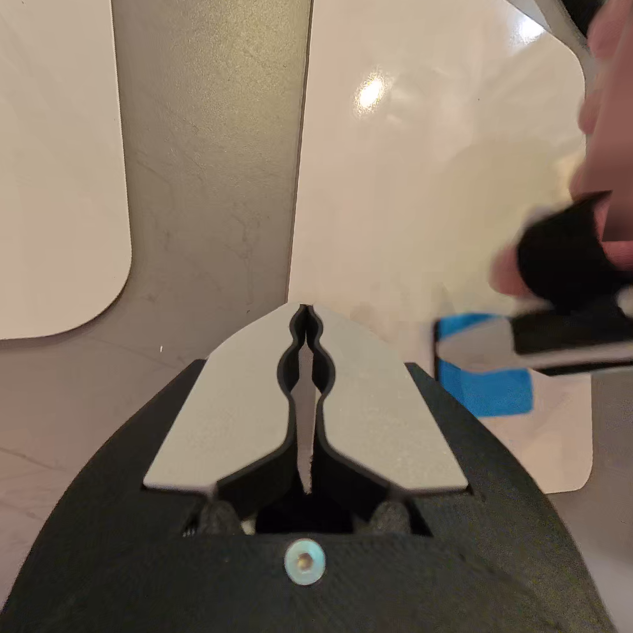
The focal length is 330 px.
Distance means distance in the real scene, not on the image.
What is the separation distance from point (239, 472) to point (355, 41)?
0.21 metres

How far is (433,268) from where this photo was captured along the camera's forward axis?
0.608ft

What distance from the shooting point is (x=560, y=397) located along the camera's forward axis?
22.0cm

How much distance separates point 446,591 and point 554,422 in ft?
0.72

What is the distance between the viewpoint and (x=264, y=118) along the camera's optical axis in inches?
6.01

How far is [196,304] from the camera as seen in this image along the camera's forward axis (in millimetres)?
129

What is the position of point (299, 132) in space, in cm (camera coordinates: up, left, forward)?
(8.6, 0.9, 16.0)

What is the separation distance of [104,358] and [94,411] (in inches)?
0.73

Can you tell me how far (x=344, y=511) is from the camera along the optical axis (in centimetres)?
14.2

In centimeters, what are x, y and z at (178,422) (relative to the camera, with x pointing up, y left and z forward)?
(-2.5, 3.2, 7.3)

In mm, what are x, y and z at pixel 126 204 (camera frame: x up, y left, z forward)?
(40, 70, 121)

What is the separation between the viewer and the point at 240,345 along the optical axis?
0.10 meters

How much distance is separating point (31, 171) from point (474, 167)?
21.8 cm

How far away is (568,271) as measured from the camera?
10.1 cm

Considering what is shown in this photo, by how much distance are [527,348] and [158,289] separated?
0.13m

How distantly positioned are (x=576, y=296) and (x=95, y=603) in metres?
0.13

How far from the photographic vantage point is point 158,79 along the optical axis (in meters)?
0.13

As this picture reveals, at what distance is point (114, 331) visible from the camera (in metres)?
0.12
